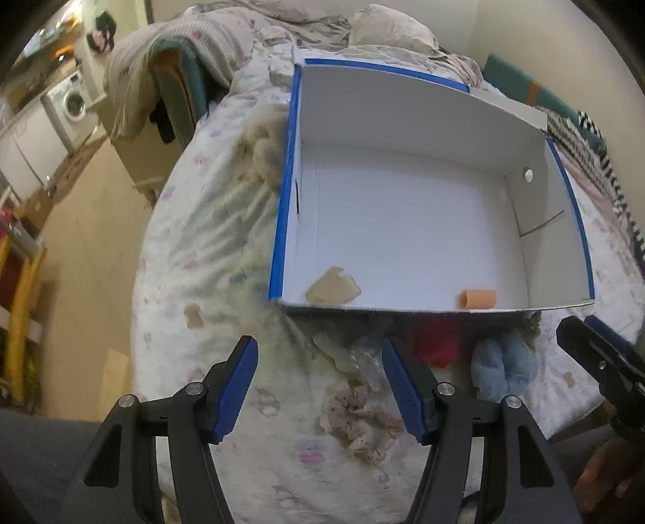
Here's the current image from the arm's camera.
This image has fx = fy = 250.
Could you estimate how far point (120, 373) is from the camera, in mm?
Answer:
Roughly 466mm
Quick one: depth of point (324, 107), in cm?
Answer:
Roughly 22.9cm
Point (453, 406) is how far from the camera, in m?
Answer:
Roughly 0.062m
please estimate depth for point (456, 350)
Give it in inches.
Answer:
Roughly 8.1in
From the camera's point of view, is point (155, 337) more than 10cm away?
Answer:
Yes
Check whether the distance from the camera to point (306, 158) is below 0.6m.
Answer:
Yes
